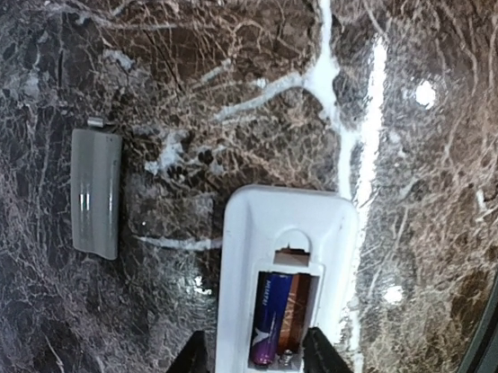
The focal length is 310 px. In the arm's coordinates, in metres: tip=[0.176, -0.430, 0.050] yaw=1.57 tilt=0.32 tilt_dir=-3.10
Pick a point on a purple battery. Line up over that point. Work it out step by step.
Purple battery: pixel (265, 315)
Spot straight below the gripper: (258, 319)
Error right in the image ≈ 0.003 m
Error up in the image ≈ 0.002 m
Image right, in the arm's axes = (cos(yaw), sin(yaw)) = (cos(1.57), sin(1.57)) = (0.001, 1.000)
Image up, in the arm's axes = (-sin(yaw), cos(yaw)) = (-1.000, 0.001)
Move = error right × image right + error up × image up = 0.003 × (0.001, 1.000) + 0.002 × (-1.000, 0.001) = (-0.002, 0.003) m
New position = tip + move = (0.176, -0.430) + (-0.002, 0.003) = (0.174, -0.427) m
Distance to move = √((-0.002)² + 0.003²) = 0.004 m
Lined up already (within 0.02 m)? 0.004 < 0.02, so yes
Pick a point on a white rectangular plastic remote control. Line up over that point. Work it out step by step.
White rectangular plastic remote control: pixel (282, 223)
Spot straight below the gripper: (258, 319)
Error right in the image ≈ 0.009 m
Error up in the image ≈ 0.038 m
Image right, in the arm's axes = (cos(yaw), sin(yaw)) = (cos(1.57), sin(1.57)) = (0.001, 1.000)
Image up, in the arm's axes = (-sin(yaw), cos(yaw)) = (-1.000, 0.001)
Move = error right × image right + error up × image up = 0.009 × (0.001, 1.000) + 0.038 × (-1.000, 0.001) = (-0.038, 0.009) m
New position = tip + move = (0.176, -0.430) + (-0.038, 0.009) = (0.138, -0.421) m
Distance to move = √((-0.038)² + 0.009²) = 0.039 m
Lined up already (within 0.02 m)? 0.039 ≥ 0.02, so no
